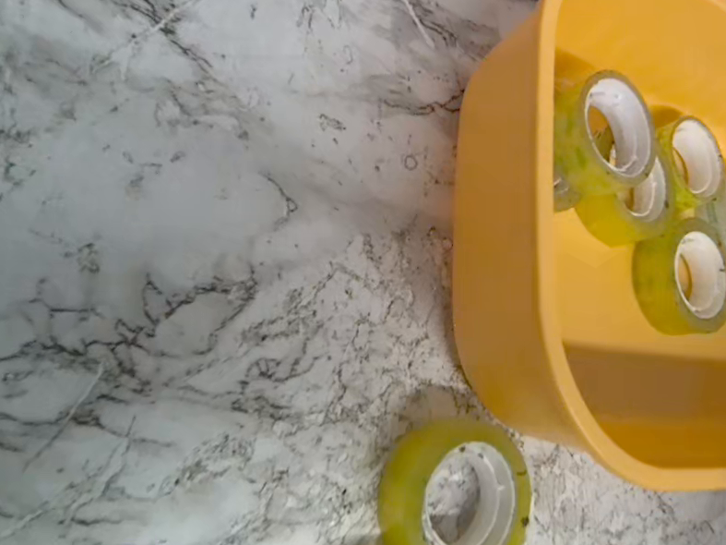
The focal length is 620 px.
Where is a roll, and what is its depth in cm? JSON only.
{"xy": [452, 502], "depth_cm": 20.1}
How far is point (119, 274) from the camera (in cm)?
16.1
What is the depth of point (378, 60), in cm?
21.7
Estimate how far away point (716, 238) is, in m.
0.268
